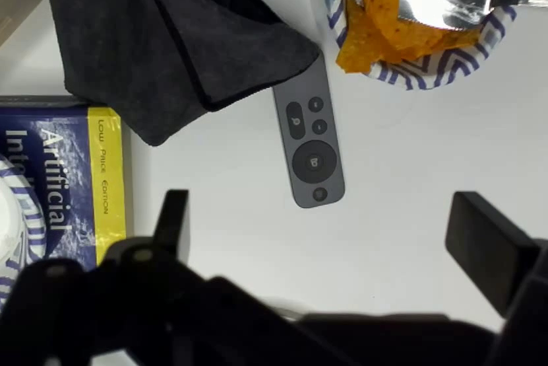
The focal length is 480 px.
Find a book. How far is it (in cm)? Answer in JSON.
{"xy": [55, 136], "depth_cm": 36.0}
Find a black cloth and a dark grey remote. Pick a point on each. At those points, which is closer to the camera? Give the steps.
Black cloth: at (176, 42), depth ≈ 35.1 cm
Dark grey remote: at (302, 95), depth ≈ 40.1 cm
Depths: 35.1 < 40.1
Closer: black cloth
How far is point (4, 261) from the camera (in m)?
0.376
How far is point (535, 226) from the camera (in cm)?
45.3
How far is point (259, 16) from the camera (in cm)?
37.5
